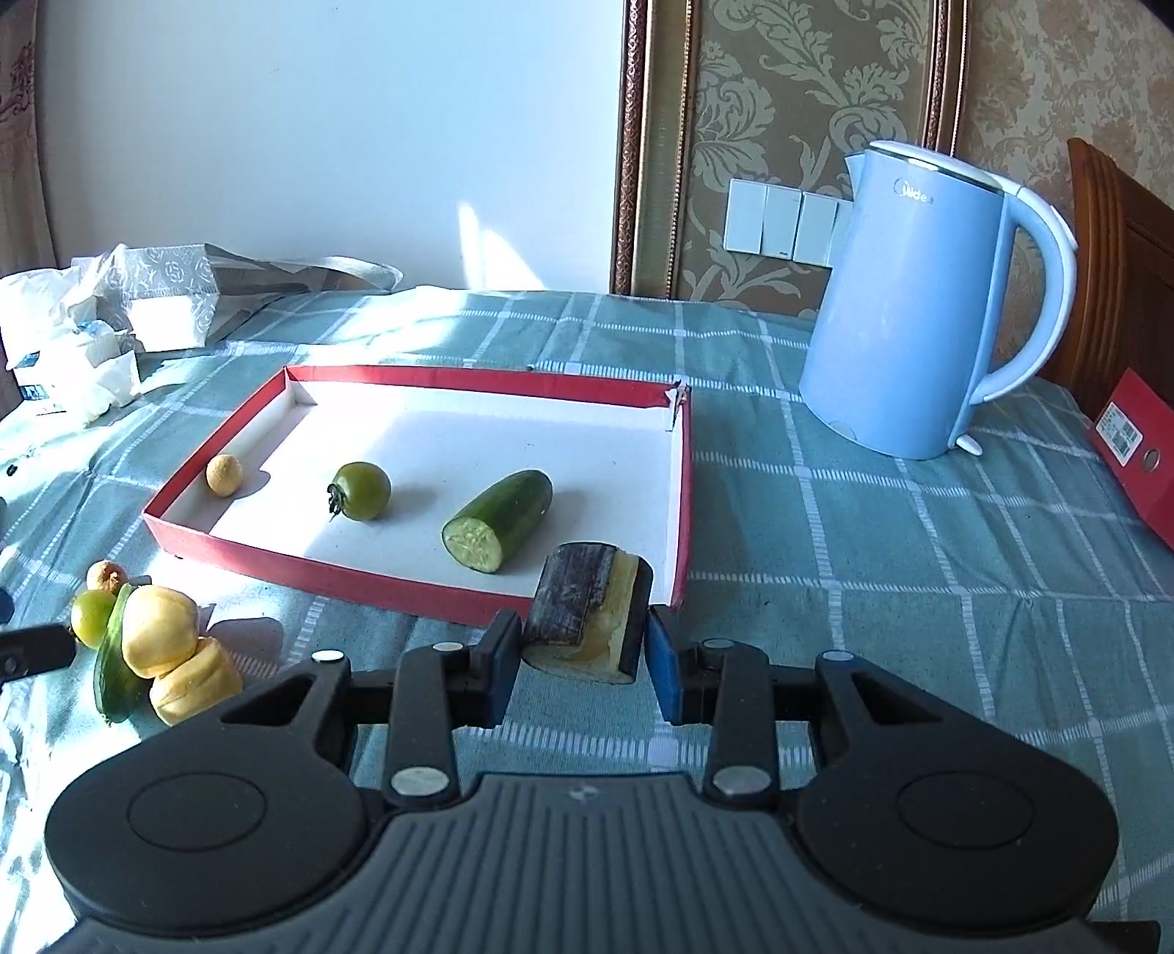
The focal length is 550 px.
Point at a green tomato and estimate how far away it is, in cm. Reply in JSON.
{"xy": [360, 488], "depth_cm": 28.4}
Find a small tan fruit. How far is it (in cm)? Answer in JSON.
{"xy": [226, 472], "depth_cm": 30.2}
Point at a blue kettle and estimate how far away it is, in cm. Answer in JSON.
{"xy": [899, 372], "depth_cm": 34.8}
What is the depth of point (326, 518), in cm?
30.2
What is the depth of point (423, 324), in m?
0.516
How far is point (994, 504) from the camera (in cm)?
33.6
